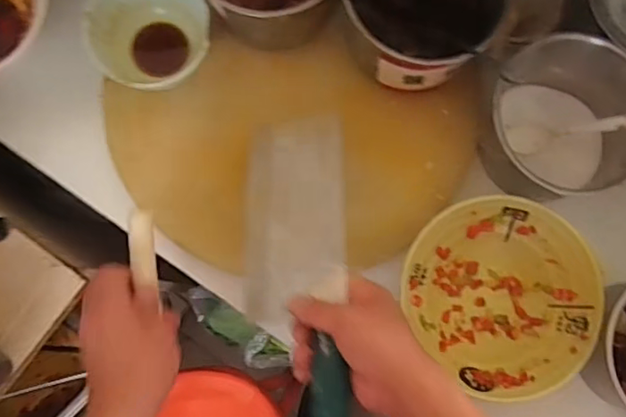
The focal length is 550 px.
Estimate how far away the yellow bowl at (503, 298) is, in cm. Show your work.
Edge pixels: (501, 194), (501, 402)
Physical size ≈ 21.1 cm
Size in pixels = 402 − 194 = 208 px
Depth = focal length × physical size ÷ size in pixels = 550 × 21.1 ÷ 208 = 55.8 cm
